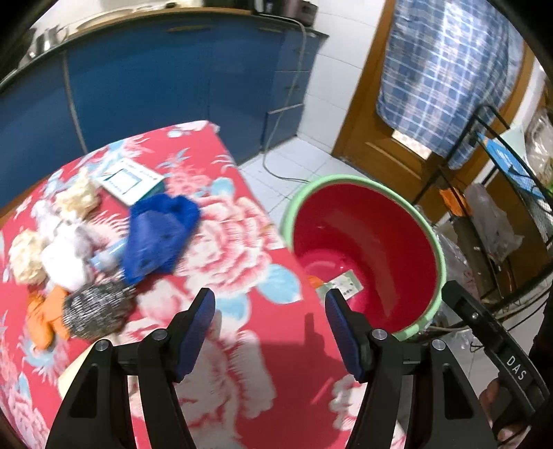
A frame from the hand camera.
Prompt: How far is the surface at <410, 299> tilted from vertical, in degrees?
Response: 2

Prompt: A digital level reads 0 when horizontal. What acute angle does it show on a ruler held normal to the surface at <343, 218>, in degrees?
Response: 4

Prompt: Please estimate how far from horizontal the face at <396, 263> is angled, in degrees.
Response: 84

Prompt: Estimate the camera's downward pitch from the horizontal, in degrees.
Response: 51

